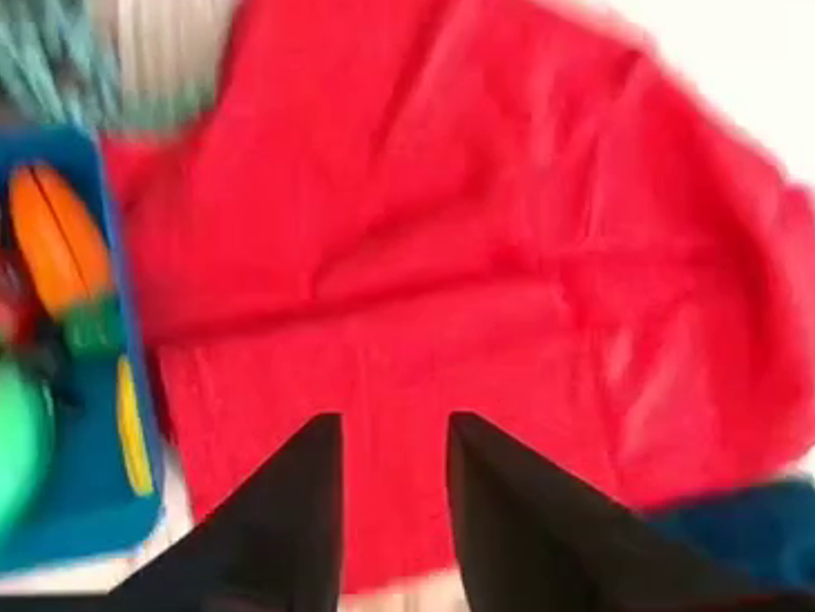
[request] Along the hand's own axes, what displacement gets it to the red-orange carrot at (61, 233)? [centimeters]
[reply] Left 13.8 centimetres; down 2.6 centimetres; forward 23.2 centimetres.
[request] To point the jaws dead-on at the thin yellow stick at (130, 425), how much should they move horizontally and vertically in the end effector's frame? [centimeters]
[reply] Left 10.4 centimetres; down 10.4 centimetres.
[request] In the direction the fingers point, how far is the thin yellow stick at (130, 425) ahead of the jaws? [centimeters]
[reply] 19.3 centimetres.
